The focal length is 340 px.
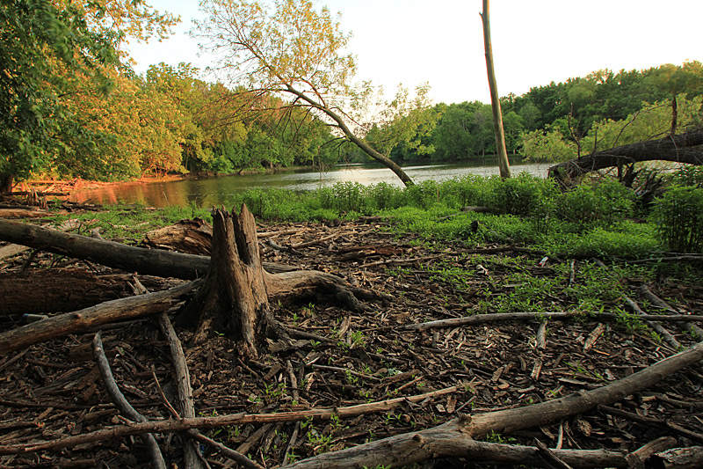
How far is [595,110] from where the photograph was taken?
52.3 m

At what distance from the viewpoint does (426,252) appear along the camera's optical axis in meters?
6.39

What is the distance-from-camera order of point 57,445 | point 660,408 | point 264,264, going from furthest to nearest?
point 264,264
point 660,408
point 57,445

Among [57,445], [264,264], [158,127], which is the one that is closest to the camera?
[57,445]

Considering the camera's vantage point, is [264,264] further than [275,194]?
No

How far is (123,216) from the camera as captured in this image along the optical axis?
11906mm

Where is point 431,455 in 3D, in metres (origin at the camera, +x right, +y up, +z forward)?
(0.46, -1.26, 1.95)

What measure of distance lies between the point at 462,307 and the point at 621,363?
5.09 feet

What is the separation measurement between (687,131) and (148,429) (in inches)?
561

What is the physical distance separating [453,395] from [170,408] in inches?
77.6

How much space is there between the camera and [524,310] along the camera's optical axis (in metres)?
3.92

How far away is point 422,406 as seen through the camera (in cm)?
248

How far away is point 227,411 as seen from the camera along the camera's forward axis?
243 cm

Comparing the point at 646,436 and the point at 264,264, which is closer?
the point at 646,436

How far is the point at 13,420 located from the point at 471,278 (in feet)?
16.2

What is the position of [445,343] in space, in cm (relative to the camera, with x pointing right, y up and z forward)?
(93, -108, 339)

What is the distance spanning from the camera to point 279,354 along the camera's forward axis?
10.3 feet

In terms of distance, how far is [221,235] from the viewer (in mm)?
3365

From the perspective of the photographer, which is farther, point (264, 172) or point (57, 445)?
point (264, 172)

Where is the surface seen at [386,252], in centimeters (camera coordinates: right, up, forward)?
(63, -32, 617)

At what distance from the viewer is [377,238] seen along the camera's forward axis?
7574mm

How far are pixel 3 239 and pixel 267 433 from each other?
12.2ft

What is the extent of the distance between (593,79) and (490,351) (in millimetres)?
79874
